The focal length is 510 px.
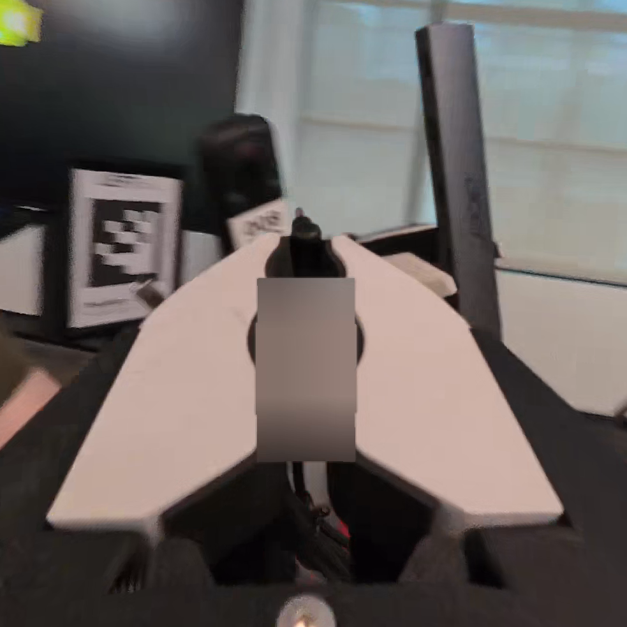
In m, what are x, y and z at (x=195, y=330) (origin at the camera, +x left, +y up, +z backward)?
(0.022, -0.002, -0.095)

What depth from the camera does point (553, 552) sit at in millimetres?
63

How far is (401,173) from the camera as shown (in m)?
2.86

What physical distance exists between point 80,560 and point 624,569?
62mm

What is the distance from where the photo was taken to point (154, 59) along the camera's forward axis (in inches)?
55.65

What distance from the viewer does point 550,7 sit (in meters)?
2.58

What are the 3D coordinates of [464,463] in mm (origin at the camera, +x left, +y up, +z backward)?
(-21, -20, -72)

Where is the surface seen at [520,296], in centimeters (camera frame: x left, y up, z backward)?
(-114.2, 11.1, -284.5)

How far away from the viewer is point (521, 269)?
2.87 m

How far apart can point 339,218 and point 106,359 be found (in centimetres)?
293.6

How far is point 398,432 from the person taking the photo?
7.7 centimetres

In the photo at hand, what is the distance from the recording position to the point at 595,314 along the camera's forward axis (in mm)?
2801

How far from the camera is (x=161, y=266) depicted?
975 millimetres

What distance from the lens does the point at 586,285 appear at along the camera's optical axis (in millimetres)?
2779
